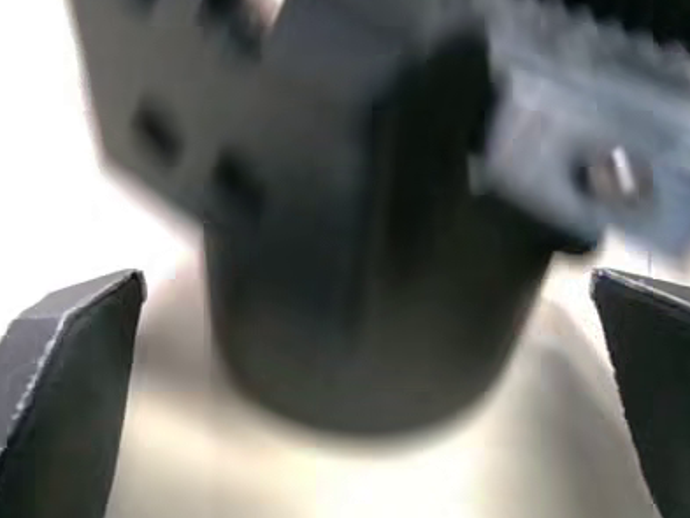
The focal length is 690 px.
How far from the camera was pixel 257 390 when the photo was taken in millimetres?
100

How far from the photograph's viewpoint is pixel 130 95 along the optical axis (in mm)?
73

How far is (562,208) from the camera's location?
0.207 ft

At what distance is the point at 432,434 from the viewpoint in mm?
99

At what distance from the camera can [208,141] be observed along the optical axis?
6.9 cm

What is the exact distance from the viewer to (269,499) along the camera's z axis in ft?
0.300

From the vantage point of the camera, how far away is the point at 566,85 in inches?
2.45

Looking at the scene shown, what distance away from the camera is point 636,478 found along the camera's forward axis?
0.316ft

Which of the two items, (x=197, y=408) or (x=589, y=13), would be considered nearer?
(x=589, y=13)

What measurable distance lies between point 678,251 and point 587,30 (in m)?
0.022

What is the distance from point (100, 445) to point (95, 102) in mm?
39

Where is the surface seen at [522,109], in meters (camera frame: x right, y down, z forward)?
(0.016, -0.013, 0.062)

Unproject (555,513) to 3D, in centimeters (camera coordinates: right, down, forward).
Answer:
(2.7, 3.3, 9.2)

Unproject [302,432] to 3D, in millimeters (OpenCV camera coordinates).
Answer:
(-6, 24, 98)

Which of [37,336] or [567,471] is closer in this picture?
[37,336]

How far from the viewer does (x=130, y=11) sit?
65mm

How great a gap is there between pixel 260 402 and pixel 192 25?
5.6 centimetres

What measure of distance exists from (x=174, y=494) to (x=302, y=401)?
0.021 meters

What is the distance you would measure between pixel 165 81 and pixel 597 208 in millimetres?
42

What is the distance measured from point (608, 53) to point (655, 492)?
0.177 feet

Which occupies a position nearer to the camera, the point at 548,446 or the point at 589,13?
the point at 589,13
